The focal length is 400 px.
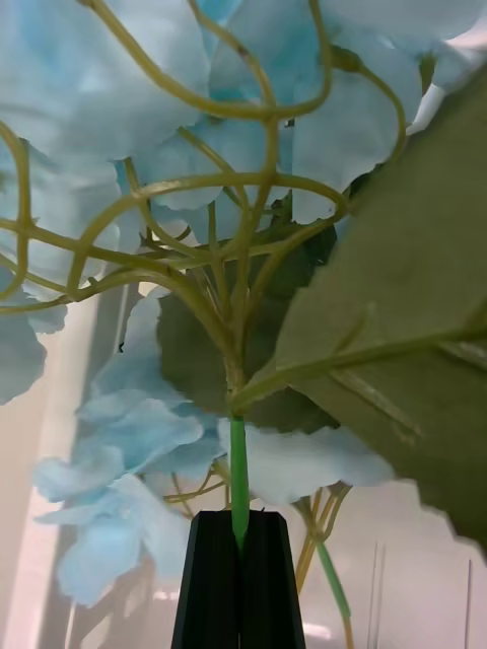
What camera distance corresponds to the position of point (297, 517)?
0.792ft

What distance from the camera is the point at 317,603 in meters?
0.233

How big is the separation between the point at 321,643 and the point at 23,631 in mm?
164

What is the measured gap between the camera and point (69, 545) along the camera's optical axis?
0.168 metres

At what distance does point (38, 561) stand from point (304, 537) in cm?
14.8

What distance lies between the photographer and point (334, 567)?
234mm

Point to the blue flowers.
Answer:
(131,101)

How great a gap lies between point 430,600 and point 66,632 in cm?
19.2

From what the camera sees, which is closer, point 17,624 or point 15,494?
point 17,624

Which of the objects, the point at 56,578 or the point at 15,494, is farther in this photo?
the point at 15,494

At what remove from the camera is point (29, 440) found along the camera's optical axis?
0.922 ft

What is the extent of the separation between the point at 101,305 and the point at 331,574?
0.666 feet

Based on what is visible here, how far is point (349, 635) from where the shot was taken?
227 mm

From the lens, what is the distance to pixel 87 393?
0.170 meters

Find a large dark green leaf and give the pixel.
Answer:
(407,334)

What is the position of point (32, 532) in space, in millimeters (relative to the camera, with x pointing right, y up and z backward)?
(-86, -86, -162)

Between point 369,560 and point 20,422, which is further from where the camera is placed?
point 20,422

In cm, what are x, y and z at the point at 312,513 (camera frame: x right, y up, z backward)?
(4.4, -11.5, -24.0)

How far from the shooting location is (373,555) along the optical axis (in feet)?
0.760
